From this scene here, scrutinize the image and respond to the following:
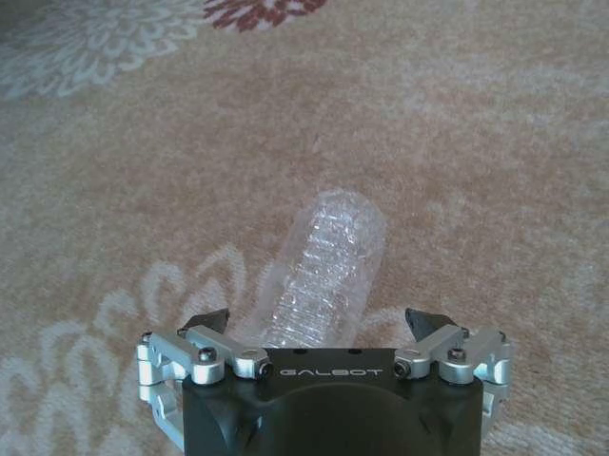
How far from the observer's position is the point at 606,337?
0.218m

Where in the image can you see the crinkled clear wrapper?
(328,266)

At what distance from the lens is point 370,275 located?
0.262m
